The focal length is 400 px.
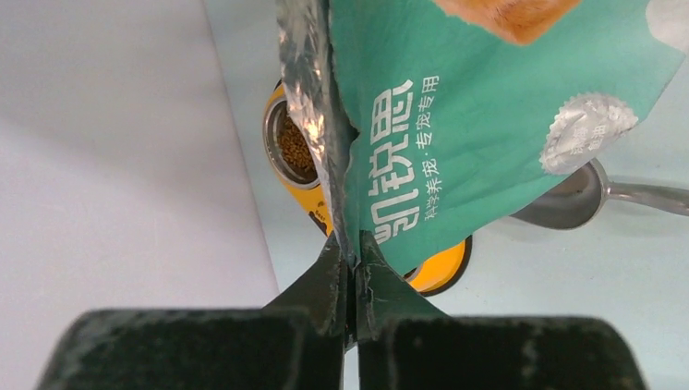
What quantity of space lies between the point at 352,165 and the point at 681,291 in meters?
0.384

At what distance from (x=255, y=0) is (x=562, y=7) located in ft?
1.778

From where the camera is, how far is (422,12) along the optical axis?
0.126 metres

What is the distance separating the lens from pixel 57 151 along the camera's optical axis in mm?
539

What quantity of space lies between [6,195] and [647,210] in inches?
27.90

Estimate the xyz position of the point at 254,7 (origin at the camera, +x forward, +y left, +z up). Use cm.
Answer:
(59.5, 13.5, 28.2)

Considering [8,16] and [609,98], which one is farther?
[8,16]

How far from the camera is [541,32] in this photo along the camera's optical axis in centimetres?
14.4

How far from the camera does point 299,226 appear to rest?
68.5cm

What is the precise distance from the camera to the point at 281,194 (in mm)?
691

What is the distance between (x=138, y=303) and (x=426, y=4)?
63.9 cm

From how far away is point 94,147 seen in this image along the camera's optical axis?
0.569 meters

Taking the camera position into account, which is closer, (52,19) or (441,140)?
(441,140)

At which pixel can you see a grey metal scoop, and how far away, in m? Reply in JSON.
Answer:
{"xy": [574, 199], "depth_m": 0.353}

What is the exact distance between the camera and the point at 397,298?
3.30 inches

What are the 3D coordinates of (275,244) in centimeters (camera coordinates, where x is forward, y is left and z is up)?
(74.9, 12.7, -9.2)

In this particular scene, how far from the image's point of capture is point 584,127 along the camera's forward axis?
6.25 inches

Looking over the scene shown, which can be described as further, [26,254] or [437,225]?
[26,254]
